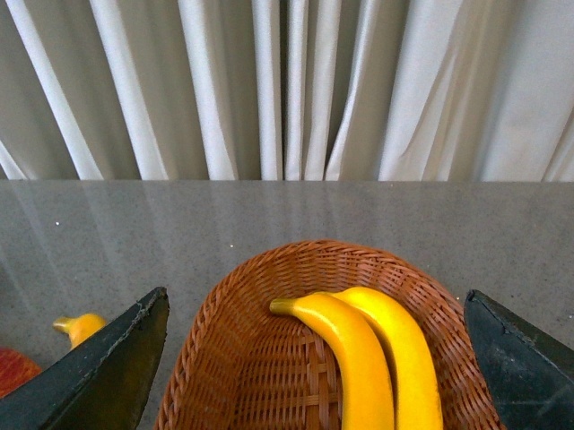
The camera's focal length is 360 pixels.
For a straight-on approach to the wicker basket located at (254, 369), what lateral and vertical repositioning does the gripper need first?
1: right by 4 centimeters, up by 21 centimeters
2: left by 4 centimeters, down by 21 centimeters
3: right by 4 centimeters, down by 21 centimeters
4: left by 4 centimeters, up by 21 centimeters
2
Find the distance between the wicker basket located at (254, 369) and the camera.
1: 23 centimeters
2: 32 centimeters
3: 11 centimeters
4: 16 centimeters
2
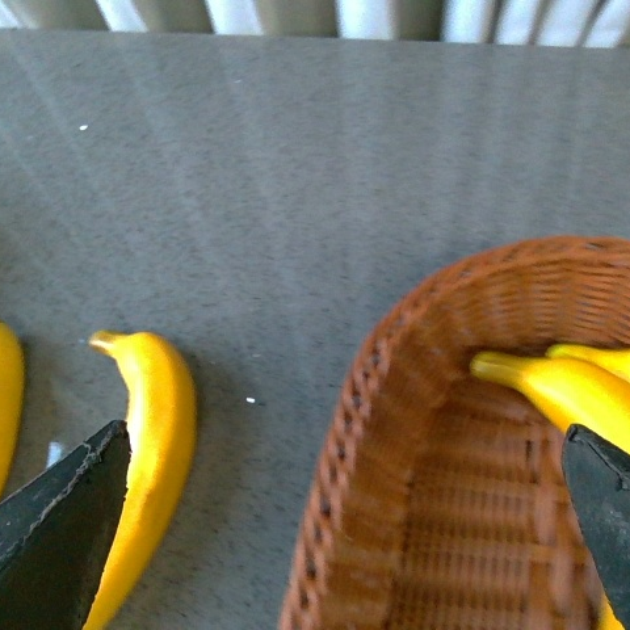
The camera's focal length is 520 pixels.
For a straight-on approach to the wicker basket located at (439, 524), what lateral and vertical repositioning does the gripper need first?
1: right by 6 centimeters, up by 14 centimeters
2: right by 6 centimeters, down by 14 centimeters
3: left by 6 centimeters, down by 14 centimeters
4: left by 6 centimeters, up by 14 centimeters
2
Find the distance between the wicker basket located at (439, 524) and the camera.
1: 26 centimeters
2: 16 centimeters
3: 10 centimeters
1
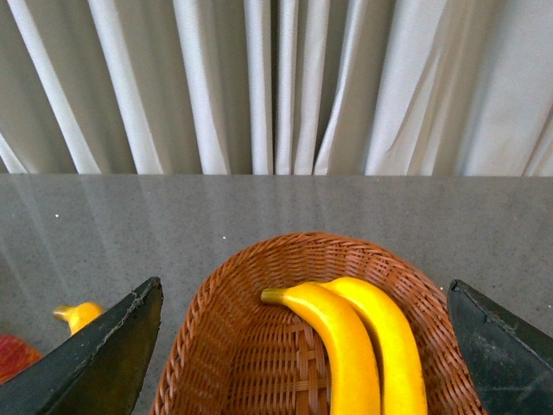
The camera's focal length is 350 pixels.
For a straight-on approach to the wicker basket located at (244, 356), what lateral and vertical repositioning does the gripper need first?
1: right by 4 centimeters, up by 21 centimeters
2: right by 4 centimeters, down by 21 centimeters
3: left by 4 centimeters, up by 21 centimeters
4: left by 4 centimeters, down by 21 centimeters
4
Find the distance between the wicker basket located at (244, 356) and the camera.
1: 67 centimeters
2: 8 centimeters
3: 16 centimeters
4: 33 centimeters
4
